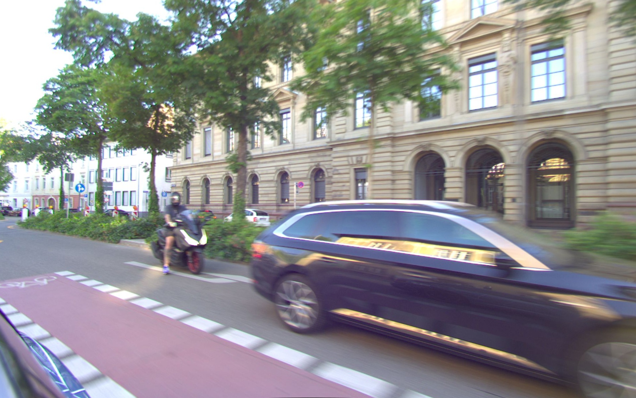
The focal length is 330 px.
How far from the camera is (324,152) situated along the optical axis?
23.6 meters

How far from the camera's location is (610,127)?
13.6 m

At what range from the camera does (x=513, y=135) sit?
15.8 m

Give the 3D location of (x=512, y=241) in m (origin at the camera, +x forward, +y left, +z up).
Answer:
(2.62, -1.58, -0.33)

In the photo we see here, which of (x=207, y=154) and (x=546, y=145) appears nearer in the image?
(x=546, y=145)

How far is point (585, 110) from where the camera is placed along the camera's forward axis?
14052mm

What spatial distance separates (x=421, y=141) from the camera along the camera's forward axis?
61.0 feet

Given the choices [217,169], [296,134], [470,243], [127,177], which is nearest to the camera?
[470,243]

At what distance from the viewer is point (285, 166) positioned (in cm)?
2581

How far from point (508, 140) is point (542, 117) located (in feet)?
5.37

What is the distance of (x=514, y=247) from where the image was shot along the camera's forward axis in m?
2.59

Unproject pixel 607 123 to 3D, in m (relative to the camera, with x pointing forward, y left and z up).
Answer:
(13.75, -12.25, 3.00)

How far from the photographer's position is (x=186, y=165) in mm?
33905

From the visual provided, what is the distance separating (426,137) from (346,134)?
16.9ft

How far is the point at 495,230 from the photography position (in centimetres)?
268

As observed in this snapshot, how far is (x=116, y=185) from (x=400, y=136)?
44652mm

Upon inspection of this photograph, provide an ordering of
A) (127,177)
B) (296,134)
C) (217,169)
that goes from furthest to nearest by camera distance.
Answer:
1. (127,177)
2. (217,169)
3. (296,134)

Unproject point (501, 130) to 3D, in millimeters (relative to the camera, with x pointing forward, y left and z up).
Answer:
(16220, -9216, 3203)

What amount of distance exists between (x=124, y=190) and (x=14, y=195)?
3357 centimetres

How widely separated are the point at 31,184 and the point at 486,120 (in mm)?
74764

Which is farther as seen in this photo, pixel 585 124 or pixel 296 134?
pixel 296 134

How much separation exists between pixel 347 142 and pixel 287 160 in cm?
637

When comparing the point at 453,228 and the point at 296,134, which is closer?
the point at 453,228
